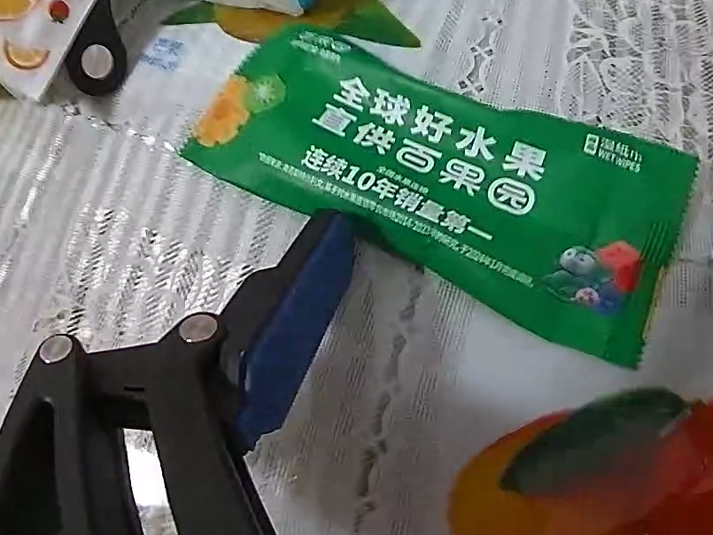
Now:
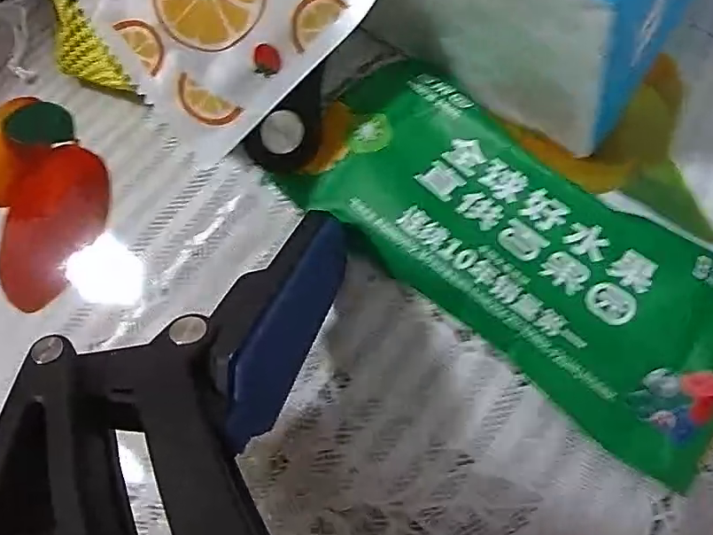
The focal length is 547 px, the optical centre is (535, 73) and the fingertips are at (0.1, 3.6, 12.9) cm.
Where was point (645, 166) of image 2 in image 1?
[356, 8]
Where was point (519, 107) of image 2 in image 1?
out of view
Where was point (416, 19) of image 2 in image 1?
out of view
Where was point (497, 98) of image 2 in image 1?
out of view
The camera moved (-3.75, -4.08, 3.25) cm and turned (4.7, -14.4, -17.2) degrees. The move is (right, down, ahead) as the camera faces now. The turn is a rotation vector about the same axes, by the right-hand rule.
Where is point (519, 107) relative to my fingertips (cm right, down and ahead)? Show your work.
In image 1: out of view, so can't triangulate
Estimated depth: about 13.7 cm
Right of the camera = (x - centre x) * depth / focal length = (519 - 535) * 13.7 / 547 = -0.4 cm
Down from the camera = (y - centre y) * depth / focal length = (107 - 73) * 13.7 / 547 = 0.9 cm
From the fingertips = (right, down, depth) - fingertips = (-0.4, 0.9, 13.7) - (0.1, 3.6, 12.9) = (-0.5, -2.7, 0.8) cm
Between the fingers? no
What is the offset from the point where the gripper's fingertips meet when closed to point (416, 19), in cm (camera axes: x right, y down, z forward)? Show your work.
In image 1: out of view, so can't triangulate
Estimated depth: about 13.7 cm
Right of the camera = (x - centre x) * depth / focal length = (416 - 535) * 13.7 / 547 = -3.0 cm
Down from the camera = (y - centre y) * depth / focal length = (19 - 73) * 13.7 / 547 = -1.4 cm
From the fingertips = (right, down, depth) - fingertips = (-3.0, -1.4, 13.7) - (0.1, 3.6, 12.9) = (-3.1, -5.0, 0.8) cm
Between the fingers? no
